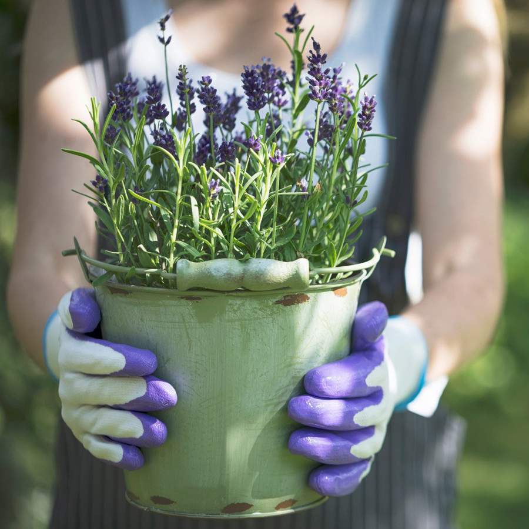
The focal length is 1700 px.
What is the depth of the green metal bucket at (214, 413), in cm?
105.2
